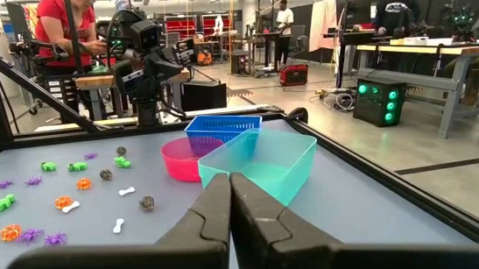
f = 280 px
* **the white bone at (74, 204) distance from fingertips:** 0.389 m
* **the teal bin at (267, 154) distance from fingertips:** 0.435 m
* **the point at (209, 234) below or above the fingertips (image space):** below
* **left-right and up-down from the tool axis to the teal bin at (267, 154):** 0.116 m right, 0.150 m down
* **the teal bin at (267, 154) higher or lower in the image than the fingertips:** higher
